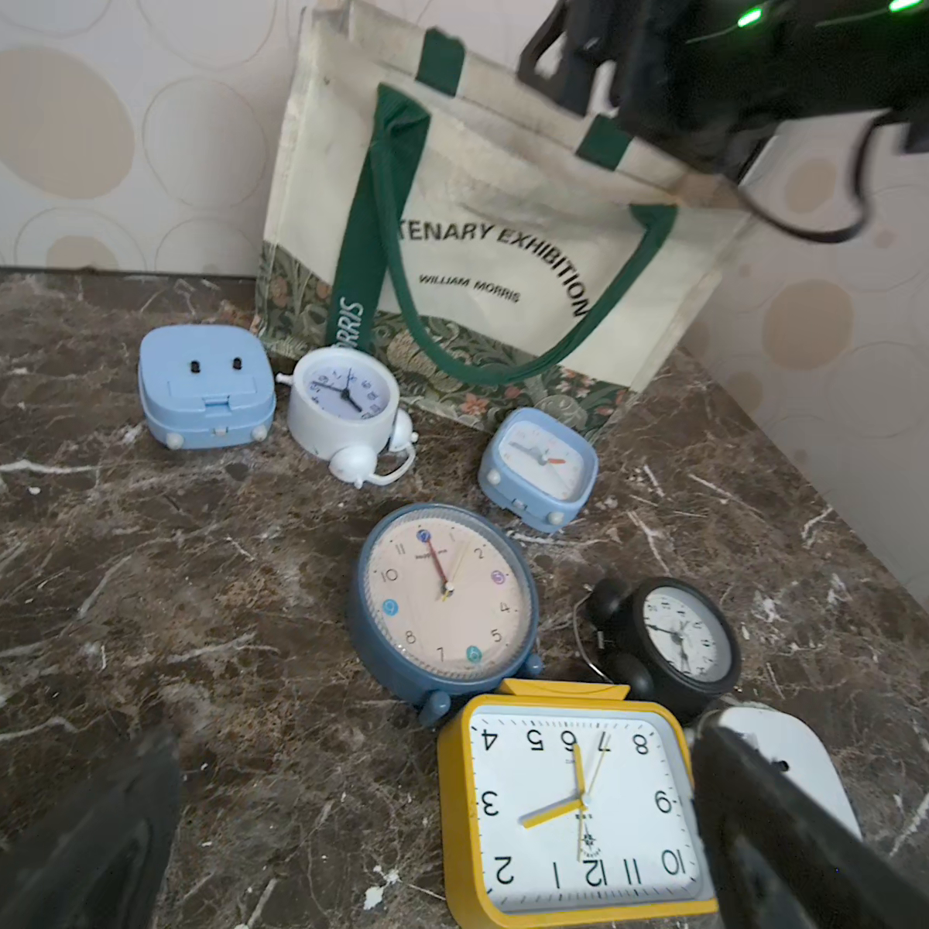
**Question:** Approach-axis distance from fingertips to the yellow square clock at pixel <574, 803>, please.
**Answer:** 4.4 inches.

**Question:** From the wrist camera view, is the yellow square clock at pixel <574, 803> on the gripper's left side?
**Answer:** no

